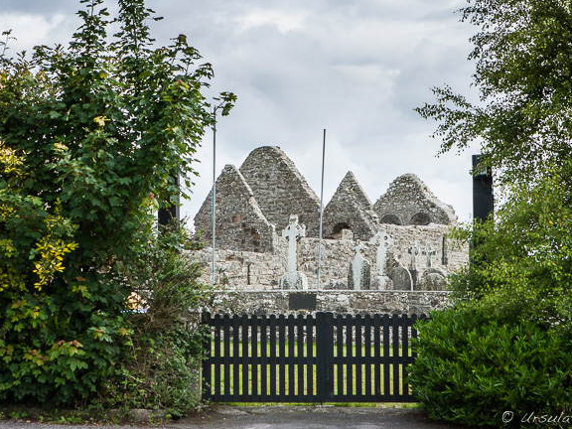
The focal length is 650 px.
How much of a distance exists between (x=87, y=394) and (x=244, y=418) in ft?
6.17

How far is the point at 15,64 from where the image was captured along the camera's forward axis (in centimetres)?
831

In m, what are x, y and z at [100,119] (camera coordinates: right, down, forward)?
(-2.03, -1.04, 7.17)

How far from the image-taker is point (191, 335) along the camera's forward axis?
839cm

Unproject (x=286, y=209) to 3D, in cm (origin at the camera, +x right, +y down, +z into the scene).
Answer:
(3, -29, 3431)

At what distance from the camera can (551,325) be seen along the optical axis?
25.1ft

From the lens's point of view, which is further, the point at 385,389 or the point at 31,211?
the point at 385,389

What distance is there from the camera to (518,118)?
14809 millimetres

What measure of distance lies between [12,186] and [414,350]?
5.16 metres

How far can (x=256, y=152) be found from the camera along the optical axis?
35862 millimetres

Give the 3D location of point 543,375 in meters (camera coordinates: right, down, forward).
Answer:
(2.73, 1.71, 6.91)

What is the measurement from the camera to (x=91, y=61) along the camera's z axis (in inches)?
298

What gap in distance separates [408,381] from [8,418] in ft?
15.7

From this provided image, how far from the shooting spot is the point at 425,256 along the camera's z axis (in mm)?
31923

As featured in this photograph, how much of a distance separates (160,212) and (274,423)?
3.11 metres

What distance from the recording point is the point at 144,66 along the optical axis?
7.75m

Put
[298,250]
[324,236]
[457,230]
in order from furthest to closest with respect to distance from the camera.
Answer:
[324,236] > [298,250] > [457,230]

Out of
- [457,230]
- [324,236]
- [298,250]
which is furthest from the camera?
[324,236]

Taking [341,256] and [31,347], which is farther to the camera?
[341,256]

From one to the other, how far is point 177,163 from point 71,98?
149cm

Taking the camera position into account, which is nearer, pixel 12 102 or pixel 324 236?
pixel 12 102

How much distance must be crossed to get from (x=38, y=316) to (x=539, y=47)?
1146cm

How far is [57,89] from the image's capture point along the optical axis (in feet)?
25.7
